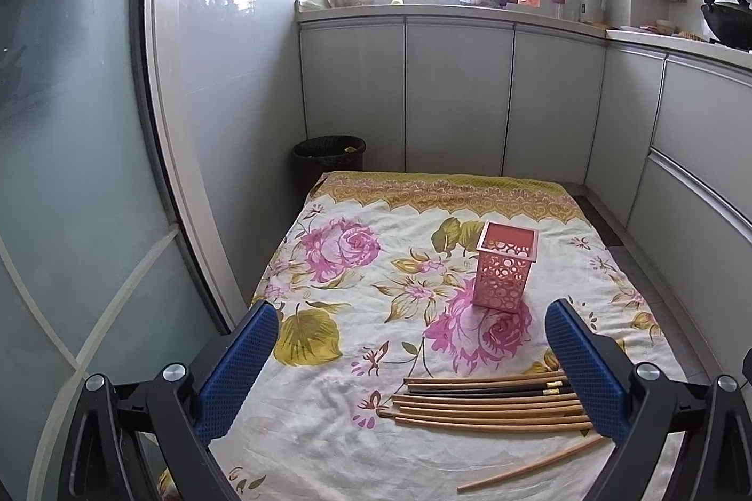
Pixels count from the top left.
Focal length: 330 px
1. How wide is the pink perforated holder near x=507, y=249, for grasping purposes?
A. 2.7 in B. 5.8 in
A
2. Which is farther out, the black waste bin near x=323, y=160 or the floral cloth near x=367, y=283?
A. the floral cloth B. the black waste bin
B
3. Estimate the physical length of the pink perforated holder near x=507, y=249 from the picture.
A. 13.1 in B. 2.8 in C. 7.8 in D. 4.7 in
D
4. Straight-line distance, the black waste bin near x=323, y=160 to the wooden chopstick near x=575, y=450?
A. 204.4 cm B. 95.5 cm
B
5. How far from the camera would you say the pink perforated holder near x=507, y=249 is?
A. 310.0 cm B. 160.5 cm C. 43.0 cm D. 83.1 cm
C
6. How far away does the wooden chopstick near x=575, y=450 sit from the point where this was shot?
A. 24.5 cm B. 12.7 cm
A
